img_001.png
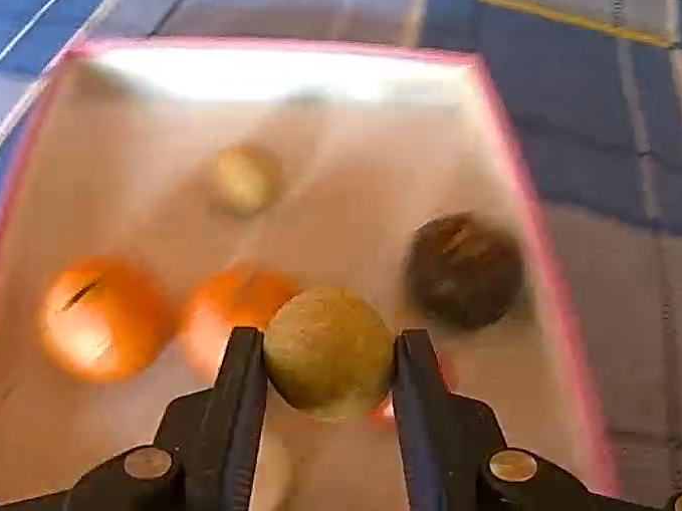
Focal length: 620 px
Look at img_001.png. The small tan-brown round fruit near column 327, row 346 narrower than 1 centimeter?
nope

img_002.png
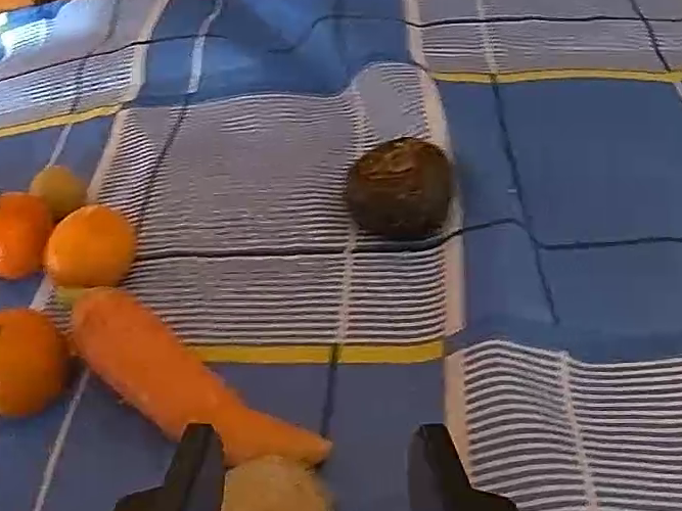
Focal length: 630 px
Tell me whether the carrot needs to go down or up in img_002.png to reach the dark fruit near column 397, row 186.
up

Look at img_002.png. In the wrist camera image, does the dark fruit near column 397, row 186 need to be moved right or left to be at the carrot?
left

